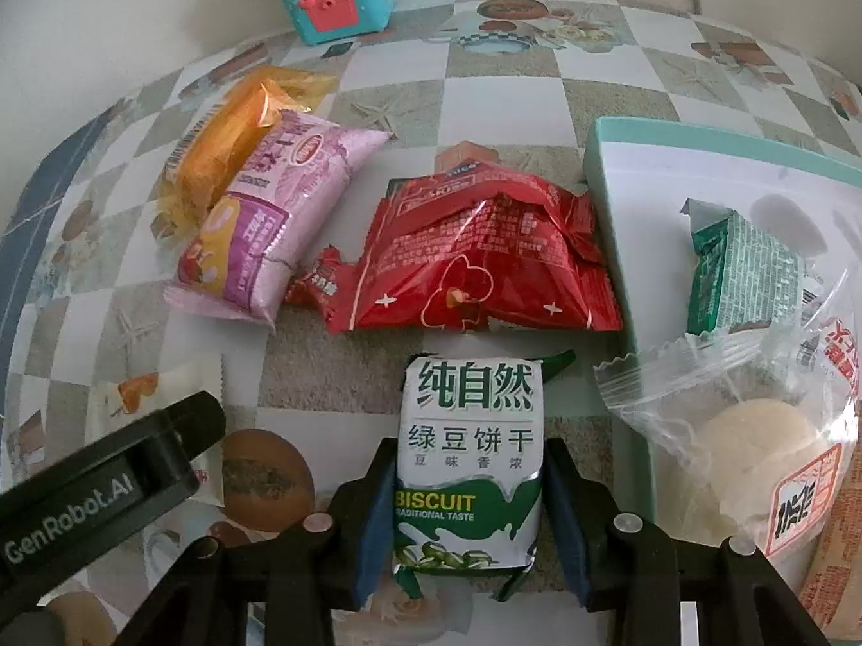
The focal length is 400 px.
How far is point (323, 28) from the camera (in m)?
0.207
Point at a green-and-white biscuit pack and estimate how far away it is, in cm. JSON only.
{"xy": [471, 462], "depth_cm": 10.3}
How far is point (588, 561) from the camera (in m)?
0.068
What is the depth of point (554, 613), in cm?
10.9
